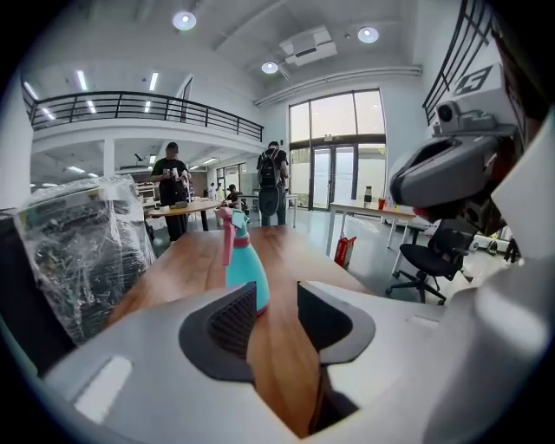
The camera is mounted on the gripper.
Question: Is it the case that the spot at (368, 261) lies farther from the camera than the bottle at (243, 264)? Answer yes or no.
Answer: yes

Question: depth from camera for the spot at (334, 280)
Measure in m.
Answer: 0.296 meters

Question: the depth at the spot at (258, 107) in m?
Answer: 4.460 meters

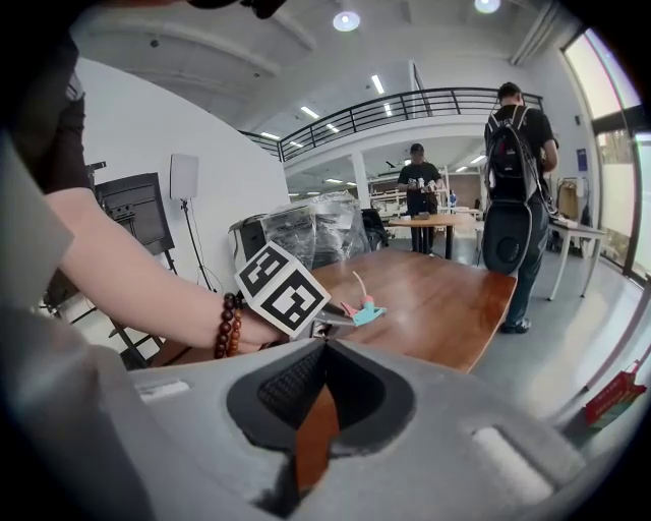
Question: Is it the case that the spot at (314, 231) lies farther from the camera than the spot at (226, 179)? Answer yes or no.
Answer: no

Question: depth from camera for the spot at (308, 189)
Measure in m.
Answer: 4.843 meters

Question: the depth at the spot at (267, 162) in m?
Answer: 2.109 meters

